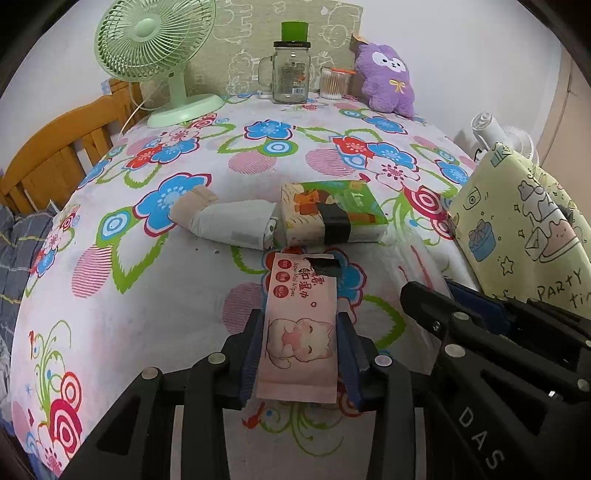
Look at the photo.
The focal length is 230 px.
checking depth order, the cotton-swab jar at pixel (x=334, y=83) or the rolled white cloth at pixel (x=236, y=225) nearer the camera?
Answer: The rolled white cloth.
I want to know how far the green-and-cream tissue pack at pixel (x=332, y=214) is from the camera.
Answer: ~149 mm.
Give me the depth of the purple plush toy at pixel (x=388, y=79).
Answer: ~357 mm.
